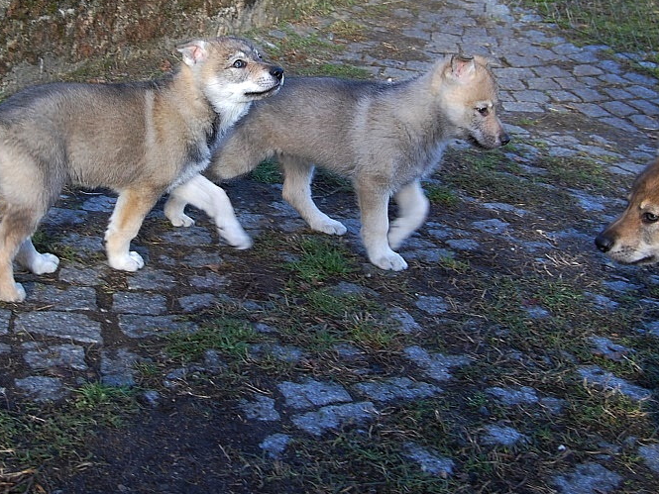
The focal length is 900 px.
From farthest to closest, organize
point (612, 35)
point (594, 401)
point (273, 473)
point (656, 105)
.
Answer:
1. point (612, 35)
2. point (656, 105)
3. point (594, 401)
4. point (273, 473)

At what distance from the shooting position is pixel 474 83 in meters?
5.36

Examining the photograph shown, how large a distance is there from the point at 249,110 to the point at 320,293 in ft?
4.17

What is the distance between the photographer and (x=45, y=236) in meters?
4.84

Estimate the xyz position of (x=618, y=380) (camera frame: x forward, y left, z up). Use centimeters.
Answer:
(414, -134, -62)

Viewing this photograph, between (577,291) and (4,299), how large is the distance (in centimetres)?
295

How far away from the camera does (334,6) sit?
1019 centimetres

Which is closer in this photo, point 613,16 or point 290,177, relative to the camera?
point 290,177

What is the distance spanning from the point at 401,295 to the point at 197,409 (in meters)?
1.54

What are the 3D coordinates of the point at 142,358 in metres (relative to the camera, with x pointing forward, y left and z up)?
(3.82, 0.79, -0.47)

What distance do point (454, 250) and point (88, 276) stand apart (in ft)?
6.93

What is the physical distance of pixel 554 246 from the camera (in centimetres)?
551

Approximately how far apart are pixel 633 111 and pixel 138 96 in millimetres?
5356

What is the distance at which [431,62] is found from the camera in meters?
8.97

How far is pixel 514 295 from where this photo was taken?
4.79 metres

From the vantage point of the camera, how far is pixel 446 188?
243 inches

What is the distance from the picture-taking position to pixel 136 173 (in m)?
4.63

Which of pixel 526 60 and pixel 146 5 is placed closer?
pixel 146 5

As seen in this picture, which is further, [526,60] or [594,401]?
[526,60]

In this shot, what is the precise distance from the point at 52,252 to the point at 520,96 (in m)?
5.19

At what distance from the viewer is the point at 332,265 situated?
489 centimetres

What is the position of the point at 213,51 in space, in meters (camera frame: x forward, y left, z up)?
(4.93, 0.63, 1.06)

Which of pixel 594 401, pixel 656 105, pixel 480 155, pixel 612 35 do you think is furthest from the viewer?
pixel 612 35
